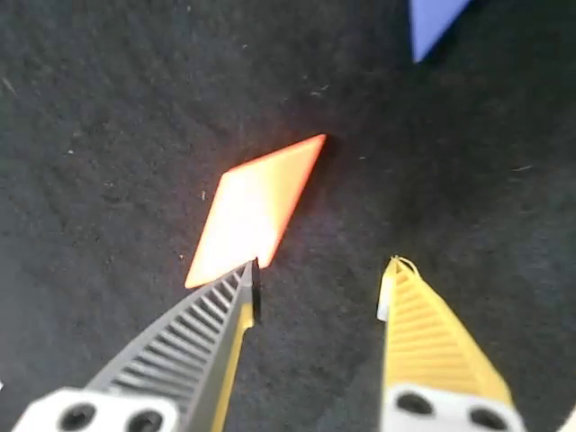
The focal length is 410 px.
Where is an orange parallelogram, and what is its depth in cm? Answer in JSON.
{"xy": [256, 206], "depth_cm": 14.6}
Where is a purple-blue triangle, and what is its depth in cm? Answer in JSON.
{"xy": [433, 22], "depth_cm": 11.1}
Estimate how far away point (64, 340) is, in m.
0.201
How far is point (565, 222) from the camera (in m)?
0.129
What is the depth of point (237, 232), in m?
0.152
